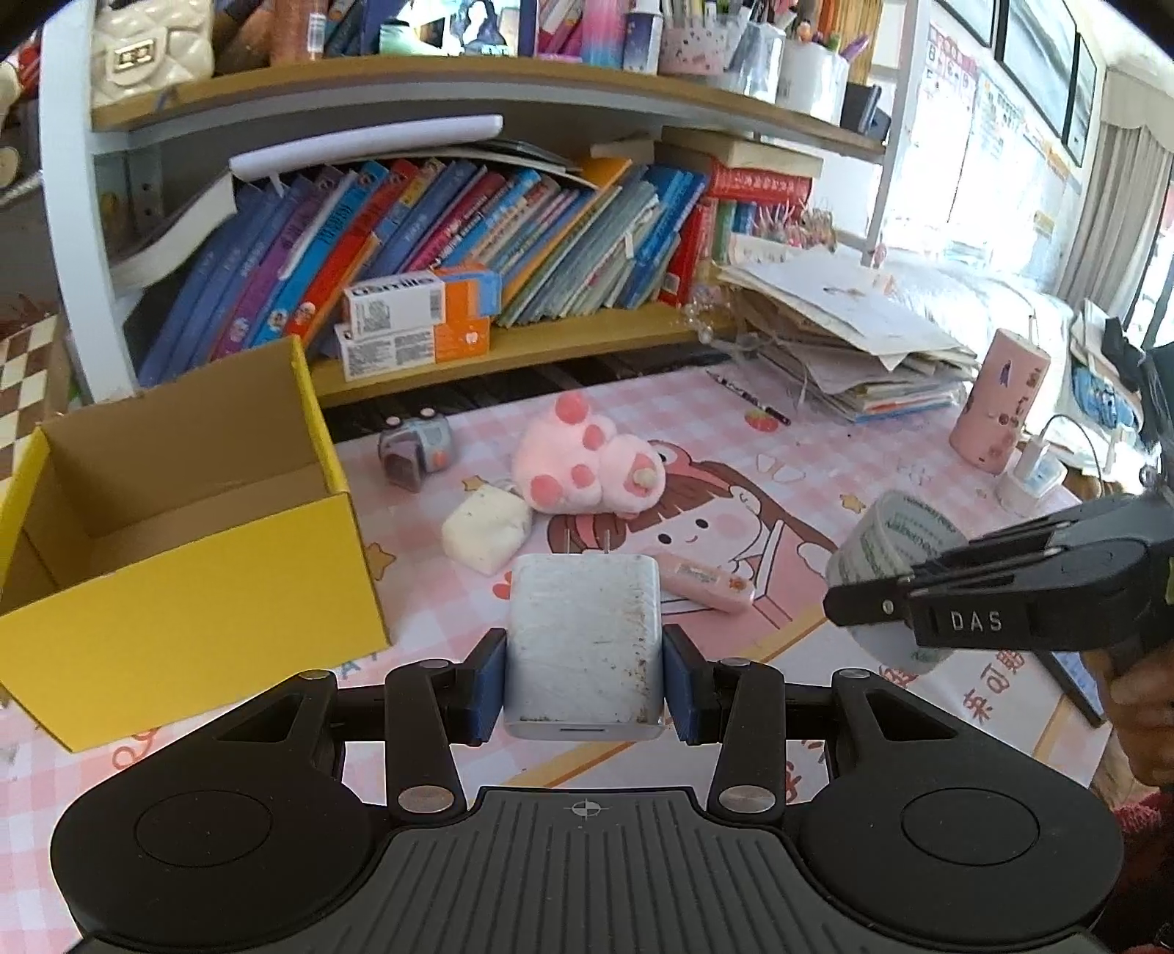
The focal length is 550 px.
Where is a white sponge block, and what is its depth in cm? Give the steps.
Pixel: (488, 528)
Edges: (461, 564), (514, 492)
Size in the image = √((514 − 461)² + (564 − 492)²) = 89 px
Actual size ≈ 6.1 cm
Distance from the camera = focal length × actual size / size in the image = 550 × 6.1 / 89 = 37.7 cm
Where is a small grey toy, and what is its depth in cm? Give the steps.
Pixel: (418, 444)
Edges: (380, 461), (453, 441)
Size in the image = √((453 − 380)² + (461 − 441)²) = 76 px
Actual size ≈ 5.9 cm
Distance from the camera = focal length × actual size / size in the image = 550 × 5.9 / 76 = 42.7 cm
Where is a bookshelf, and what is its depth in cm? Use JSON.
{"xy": [513, 337], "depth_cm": 55.6}
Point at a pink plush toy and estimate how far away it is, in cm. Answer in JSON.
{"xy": [587, 462], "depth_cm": 36.9}
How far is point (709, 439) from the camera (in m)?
0.514
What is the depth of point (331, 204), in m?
0.398
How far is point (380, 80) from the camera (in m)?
0.344
